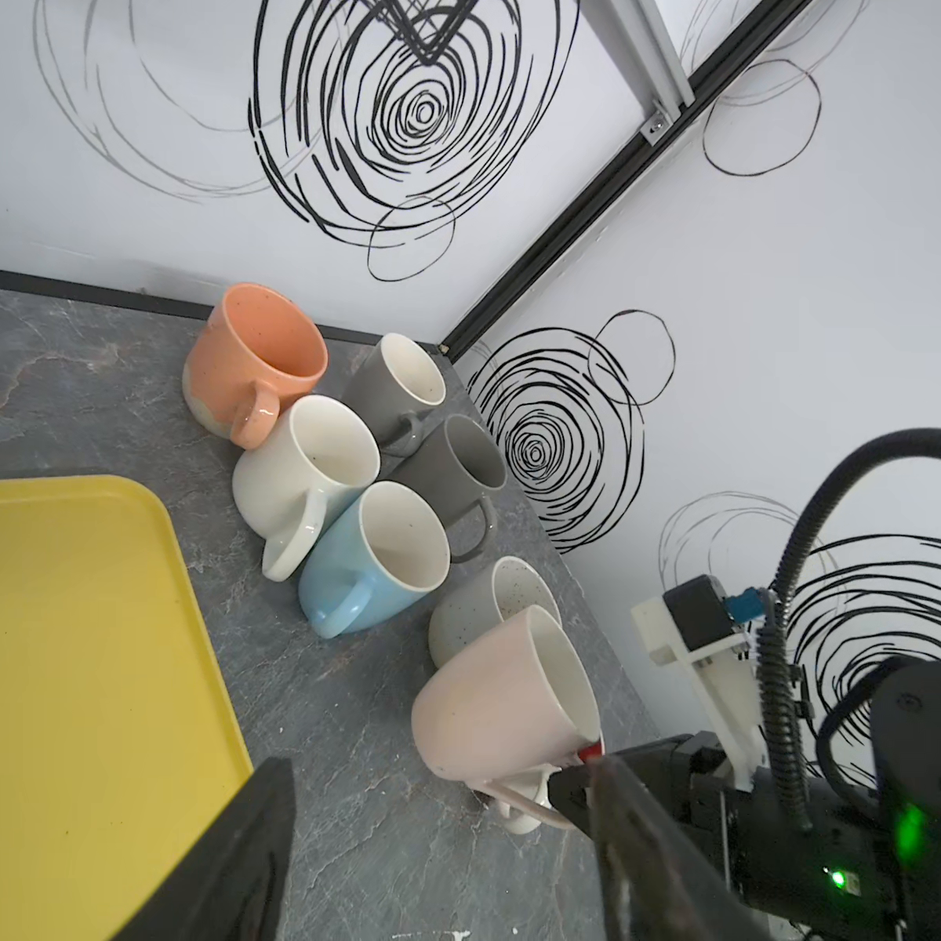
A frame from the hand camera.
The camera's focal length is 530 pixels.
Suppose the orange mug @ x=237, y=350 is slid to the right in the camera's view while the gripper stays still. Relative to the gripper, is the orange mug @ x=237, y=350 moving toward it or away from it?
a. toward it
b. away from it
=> a
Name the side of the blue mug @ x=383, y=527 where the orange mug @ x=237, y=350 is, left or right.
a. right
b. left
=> b
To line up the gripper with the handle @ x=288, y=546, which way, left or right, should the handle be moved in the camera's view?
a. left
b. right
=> b
